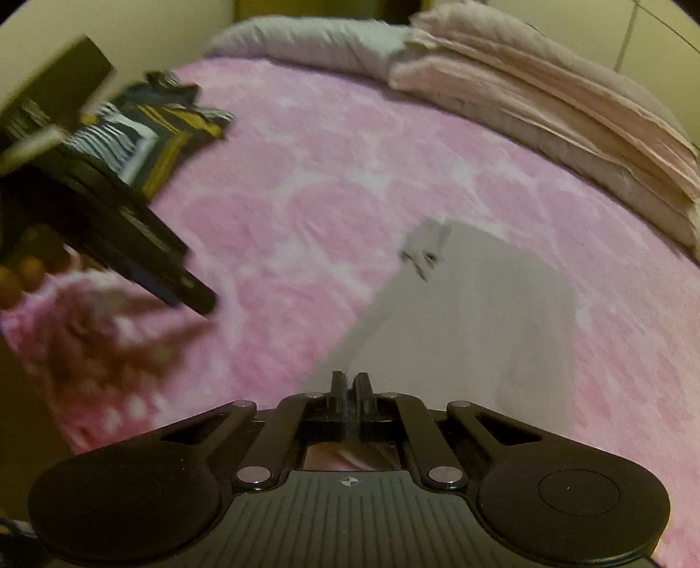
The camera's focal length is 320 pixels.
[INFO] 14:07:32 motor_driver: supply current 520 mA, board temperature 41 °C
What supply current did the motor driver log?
The motor driver logged a supply current of 520 mA.
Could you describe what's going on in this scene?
A gripper with two dark jaws is held over a bed covered in a pink and white patterned sheet. A plain grey piece of cloth lies in front of it, with a dark patterned cloth off to the left and bedding piled along the far side. Another dark gripper reaches in from the left.
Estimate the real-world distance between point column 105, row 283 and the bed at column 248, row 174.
roughly 21.3 cm
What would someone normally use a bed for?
Sleeping or resting
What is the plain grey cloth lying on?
A pink patterned sheet
